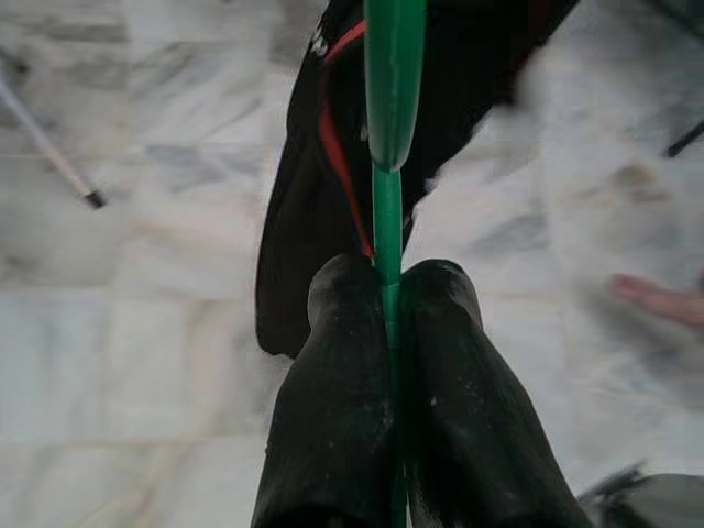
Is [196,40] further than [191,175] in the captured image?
Yes

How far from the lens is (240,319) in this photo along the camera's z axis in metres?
0.816

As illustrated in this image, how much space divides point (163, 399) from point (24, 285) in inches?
13.91

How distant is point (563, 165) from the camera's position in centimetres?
94.7

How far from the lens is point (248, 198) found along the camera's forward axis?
0.895 m

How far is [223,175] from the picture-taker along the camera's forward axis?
0.912 meters

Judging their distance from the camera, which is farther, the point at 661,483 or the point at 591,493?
the point at 591,493

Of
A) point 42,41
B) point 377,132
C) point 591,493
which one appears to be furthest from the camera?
point 42,41

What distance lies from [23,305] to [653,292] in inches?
45.46

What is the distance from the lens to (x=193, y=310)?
819mm

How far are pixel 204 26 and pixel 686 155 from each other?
1.151m

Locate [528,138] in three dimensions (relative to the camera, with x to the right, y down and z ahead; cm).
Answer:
(39.0, -28.7, 96.8)

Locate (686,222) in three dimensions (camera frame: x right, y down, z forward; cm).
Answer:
(69.4, -9.5, 90.7)

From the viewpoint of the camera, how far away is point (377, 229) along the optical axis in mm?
87

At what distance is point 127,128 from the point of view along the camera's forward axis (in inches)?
37.34

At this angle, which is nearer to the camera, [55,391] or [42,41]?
[55,391]

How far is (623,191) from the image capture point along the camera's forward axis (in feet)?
3.043

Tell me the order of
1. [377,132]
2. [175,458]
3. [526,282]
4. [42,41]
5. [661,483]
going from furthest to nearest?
[42,41], [526,282], [175,458], [661,483], [377,132]

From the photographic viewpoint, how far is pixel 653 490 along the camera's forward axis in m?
0.371

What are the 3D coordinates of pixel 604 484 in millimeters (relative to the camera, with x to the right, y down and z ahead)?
(245, 209, 426)

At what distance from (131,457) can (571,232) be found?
91.7 cm

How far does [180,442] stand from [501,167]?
816mm

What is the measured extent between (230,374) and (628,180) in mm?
904
